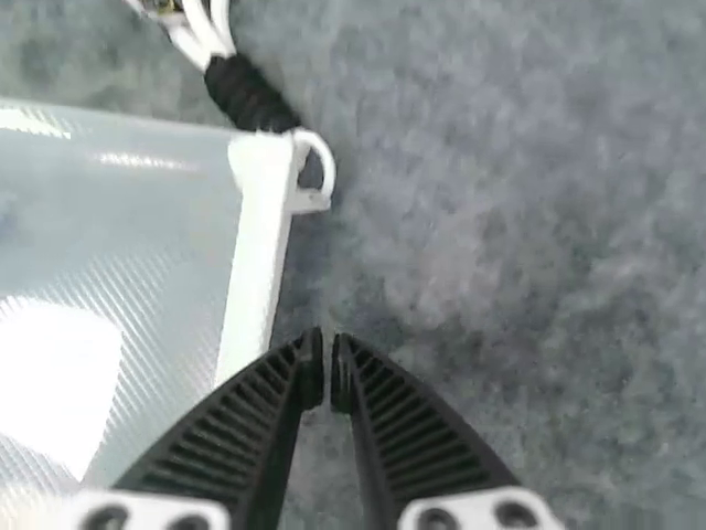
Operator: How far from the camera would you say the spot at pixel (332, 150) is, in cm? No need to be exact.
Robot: 17 centimetres
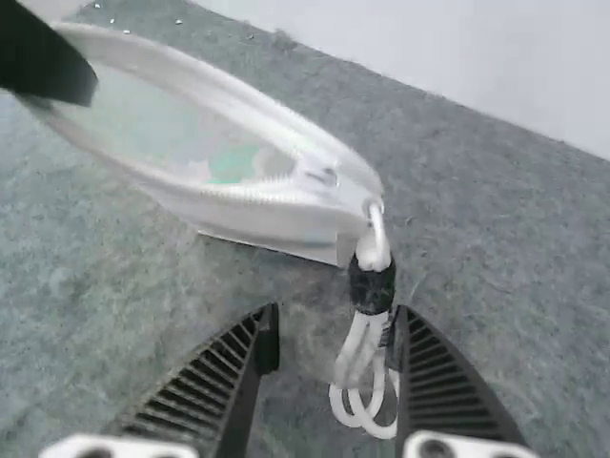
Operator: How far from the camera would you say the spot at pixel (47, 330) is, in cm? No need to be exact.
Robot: 29 centimetres
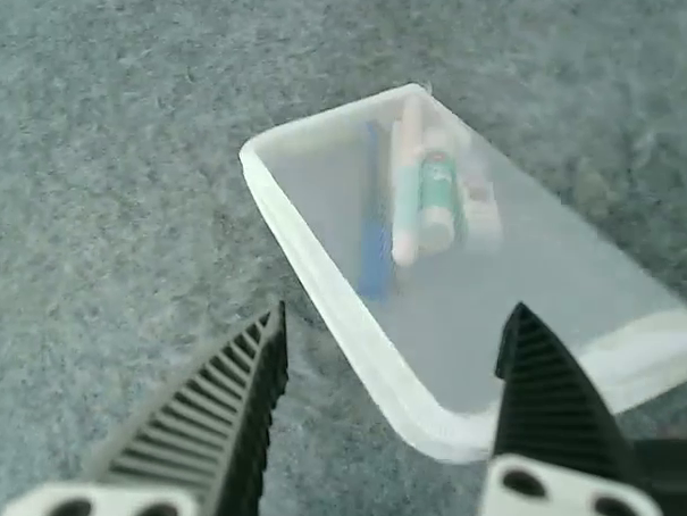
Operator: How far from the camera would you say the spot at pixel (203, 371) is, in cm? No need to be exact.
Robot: 11 centimetres
